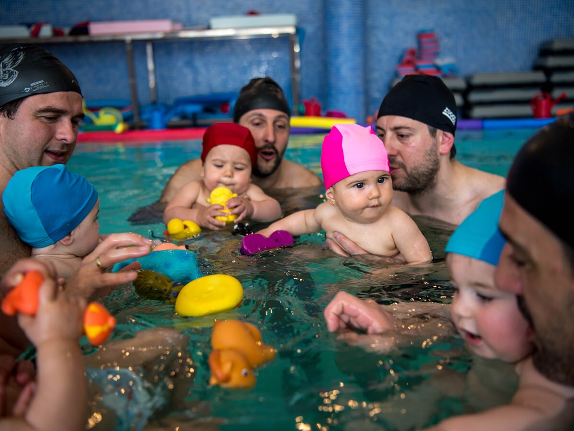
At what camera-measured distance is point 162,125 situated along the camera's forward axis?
35.5 feet

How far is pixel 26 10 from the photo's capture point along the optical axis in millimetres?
11997

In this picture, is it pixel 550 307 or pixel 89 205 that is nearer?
pixel 550 307

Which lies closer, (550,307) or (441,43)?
(550,307)

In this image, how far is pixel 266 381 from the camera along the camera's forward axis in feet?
6.18

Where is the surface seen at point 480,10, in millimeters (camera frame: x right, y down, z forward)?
(4384, -4646, 11753)

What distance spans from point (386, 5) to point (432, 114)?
9.22m

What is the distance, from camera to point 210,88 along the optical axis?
12368 millimetres

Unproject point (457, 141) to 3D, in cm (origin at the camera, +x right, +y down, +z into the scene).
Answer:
(312, -136, 946)

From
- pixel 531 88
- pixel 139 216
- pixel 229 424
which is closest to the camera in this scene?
pixel 229 424

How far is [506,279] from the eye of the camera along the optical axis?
1.57 meters

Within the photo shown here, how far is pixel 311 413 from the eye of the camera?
1737 mm

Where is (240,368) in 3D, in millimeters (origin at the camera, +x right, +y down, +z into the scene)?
(-157, 513, 1748)

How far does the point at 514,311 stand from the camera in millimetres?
1726

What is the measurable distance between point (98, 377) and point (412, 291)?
157cm

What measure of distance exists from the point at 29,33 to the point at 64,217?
9.87 meters

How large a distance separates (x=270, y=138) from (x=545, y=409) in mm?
3693

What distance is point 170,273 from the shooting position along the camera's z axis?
9.37 feet

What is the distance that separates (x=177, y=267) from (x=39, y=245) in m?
0.70

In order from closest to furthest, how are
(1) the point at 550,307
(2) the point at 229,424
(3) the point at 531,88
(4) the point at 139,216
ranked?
(1) the point at 550,307
(2) the point at 229,424
(4) the point at 139,216
(3) the point at 531,88

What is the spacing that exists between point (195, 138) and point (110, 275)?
319 inches

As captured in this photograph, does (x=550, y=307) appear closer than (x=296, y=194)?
Yes

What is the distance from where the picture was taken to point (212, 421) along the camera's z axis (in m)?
1.70
